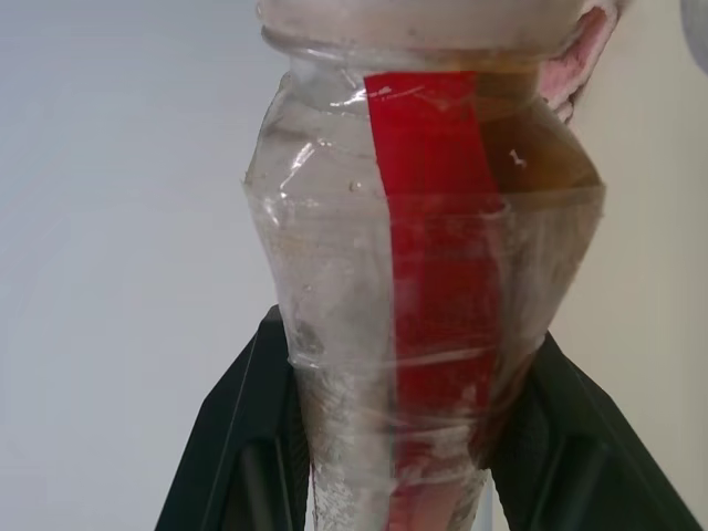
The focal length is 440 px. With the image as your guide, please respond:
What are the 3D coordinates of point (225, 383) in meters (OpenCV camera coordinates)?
(-0.020, 0.018, 0.066)

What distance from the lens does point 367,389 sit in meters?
0.06

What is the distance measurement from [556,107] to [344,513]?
0.45 meters

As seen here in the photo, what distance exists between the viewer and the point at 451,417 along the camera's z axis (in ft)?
0.21

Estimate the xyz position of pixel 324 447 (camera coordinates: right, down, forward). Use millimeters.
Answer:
(-5, 30, 72)

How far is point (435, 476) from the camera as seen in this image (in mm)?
71

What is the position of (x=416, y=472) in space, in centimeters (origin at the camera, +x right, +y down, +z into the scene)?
(1.0, 3.3, 7.0)

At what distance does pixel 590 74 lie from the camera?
400 mm

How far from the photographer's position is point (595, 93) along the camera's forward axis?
39.0cm

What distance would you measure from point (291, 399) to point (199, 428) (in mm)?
13

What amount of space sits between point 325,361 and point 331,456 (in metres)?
0.02

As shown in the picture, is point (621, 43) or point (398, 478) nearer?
point (398, 478)

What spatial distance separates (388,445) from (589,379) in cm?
3.3

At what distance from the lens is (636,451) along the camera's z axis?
63mm

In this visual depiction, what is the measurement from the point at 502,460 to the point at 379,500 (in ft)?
0.07

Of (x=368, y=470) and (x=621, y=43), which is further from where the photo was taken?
(x=621, y=43)

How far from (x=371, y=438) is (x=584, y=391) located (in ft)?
0.11

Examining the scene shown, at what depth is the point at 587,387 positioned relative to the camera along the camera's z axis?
6.7cm

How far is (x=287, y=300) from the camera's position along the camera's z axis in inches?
2.48

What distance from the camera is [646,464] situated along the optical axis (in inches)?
2.45
